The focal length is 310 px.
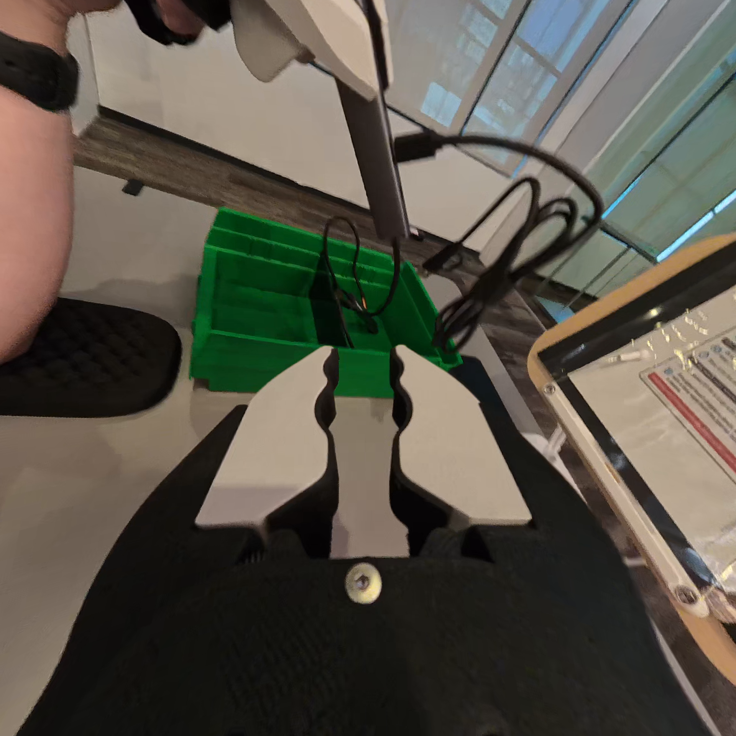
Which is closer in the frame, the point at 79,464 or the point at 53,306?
the point at 79,464

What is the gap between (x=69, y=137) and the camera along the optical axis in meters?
0.199

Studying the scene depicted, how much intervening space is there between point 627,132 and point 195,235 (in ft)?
11.847

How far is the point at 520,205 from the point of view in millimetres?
3059

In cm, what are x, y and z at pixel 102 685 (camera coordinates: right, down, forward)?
(-3.5, 4.1, 4.0)

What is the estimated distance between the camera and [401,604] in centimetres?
4.8

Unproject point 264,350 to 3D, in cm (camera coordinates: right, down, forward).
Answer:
(-9.5, -1.6, 28.3)

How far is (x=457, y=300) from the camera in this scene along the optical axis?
221mm

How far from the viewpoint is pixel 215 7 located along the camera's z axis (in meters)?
0.128

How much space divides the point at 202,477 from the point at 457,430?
0.215 feet

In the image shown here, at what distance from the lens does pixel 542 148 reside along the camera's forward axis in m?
2.747

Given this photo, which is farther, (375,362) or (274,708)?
(375,362)

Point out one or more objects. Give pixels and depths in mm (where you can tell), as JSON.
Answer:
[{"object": "green bin", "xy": [278, 303], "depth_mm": 459}, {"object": "matte grey table", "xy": [119, 458], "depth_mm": 259}, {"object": "thinner cord", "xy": [396, 268]}]

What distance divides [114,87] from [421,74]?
6.627ft

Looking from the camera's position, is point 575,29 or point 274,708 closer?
point 274,708

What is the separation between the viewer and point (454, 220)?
3.097 m

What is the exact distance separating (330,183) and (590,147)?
84.75 inches

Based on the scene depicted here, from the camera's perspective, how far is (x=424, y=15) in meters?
2.010
